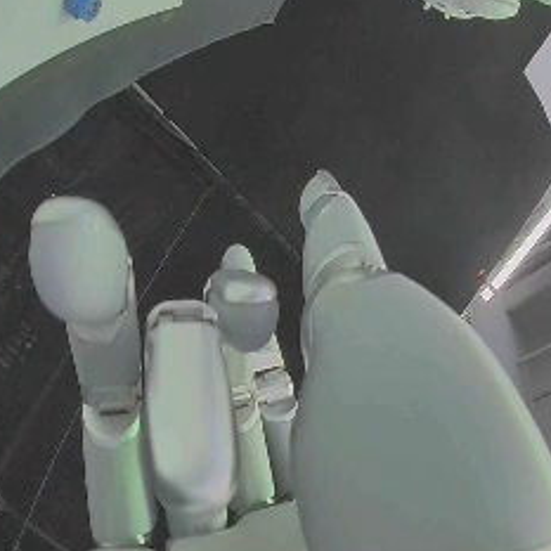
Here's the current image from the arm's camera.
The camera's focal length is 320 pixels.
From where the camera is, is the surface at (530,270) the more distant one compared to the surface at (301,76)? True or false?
True

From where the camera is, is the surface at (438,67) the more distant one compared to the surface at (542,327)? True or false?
False

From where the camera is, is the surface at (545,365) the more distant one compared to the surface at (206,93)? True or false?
True

